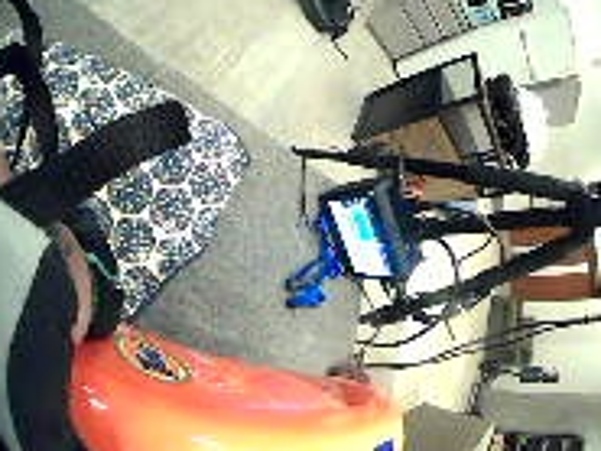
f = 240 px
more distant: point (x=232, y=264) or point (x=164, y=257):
Point (x=232, y=264).
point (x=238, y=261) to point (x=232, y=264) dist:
8 millimetres.
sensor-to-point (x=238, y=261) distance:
275 millimetres.
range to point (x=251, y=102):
862 millimetres.
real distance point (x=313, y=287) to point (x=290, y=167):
158 millimetres.
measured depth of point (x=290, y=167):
325 millimetres.
